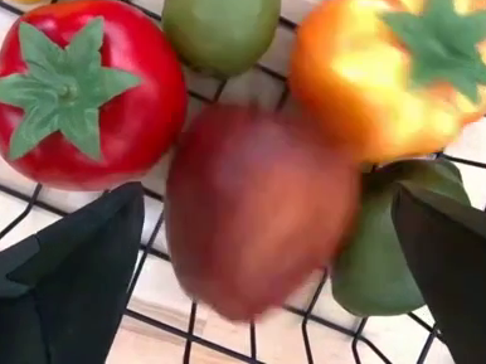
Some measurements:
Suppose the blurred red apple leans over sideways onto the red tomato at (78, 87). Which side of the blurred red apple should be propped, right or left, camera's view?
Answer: left
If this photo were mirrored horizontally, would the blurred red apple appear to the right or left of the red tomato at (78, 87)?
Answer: left
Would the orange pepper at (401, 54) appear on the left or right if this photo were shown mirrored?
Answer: left
